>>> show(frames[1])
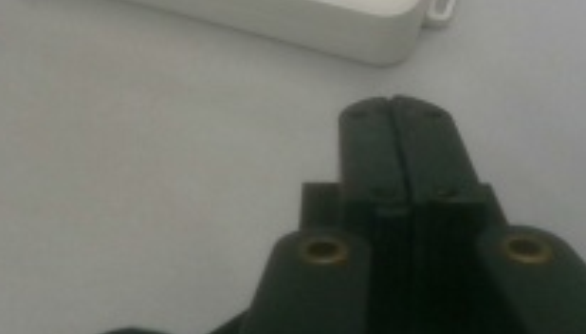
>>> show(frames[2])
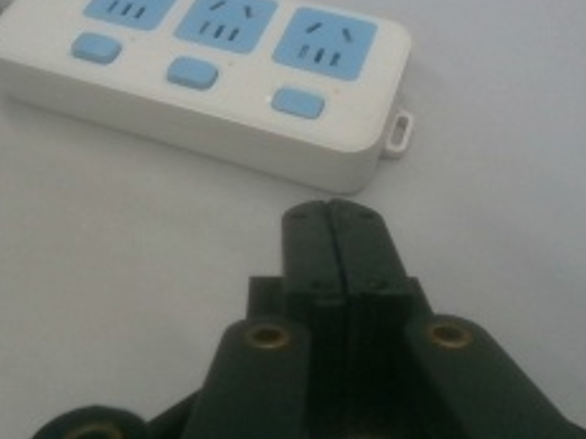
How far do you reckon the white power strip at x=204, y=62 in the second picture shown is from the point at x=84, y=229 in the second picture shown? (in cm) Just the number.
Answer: 7.8
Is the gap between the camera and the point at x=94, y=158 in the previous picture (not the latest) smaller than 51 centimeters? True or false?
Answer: true
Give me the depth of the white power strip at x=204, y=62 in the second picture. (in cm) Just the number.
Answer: 20.8
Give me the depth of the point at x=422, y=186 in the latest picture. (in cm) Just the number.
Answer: 21.7
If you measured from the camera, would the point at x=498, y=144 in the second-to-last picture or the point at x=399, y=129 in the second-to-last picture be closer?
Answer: point at x=399, y=129 in the second-to-last picture
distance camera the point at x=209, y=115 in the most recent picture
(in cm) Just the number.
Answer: 19.9
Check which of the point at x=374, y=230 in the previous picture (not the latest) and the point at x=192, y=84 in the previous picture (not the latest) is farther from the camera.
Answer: point at x=192, y=84 in the previous picture (not the latest)
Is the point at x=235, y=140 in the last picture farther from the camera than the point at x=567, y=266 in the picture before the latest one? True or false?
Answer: true
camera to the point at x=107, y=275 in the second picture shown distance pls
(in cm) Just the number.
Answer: 19.7
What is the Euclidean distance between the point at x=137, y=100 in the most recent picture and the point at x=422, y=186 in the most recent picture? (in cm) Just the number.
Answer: 11.4
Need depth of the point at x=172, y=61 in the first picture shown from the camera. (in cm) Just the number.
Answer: 22.8
